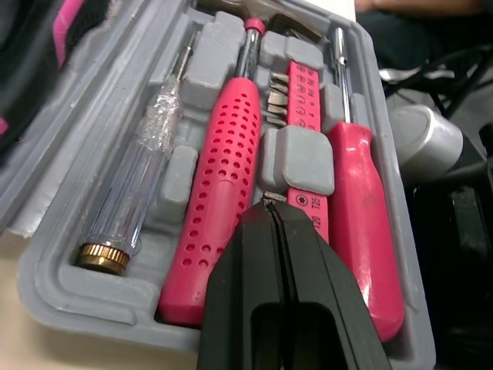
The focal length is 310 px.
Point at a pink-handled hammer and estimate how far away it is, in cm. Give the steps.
Location: (222, 180)
Edge pixels: (196, 166), (254, 182)
Apparent size = √((254 - 196)² + (182 - 166)²) = 60 px
True size ≈ 2.1 cm
Distance from the camera = focal length · true size / apparent size = 310 · 2.1 / 60 = 10.8 cm
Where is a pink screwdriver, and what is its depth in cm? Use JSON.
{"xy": [367, 231], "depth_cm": 9.9}
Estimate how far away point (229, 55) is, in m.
0.139
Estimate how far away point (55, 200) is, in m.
0.083
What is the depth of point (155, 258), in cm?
9.5
